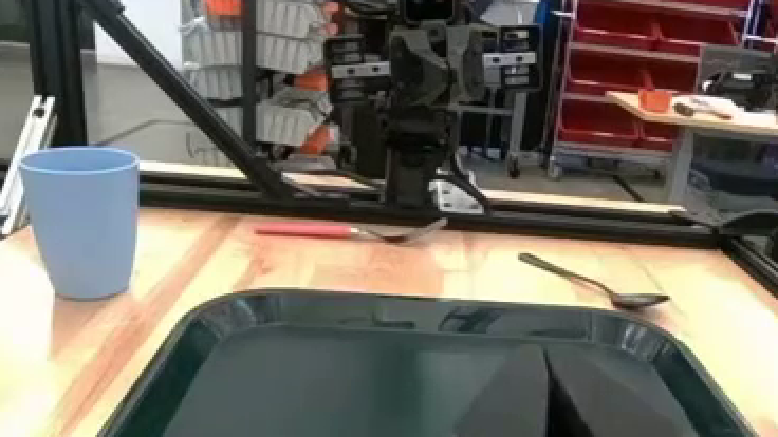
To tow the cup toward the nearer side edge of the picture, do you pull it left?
yes
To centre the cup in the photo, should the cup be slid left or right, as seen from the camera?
right
